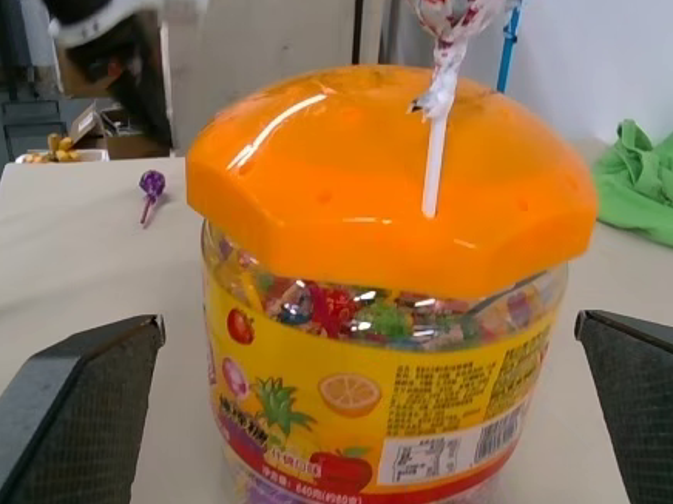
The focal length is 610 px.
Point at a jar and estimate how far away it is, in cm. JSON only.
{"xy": [371, 404], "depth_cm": 19.9}
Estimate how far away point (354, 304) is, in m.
0.184
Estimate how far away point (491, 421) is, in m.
0.219
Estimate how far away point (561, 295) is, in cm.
21.0
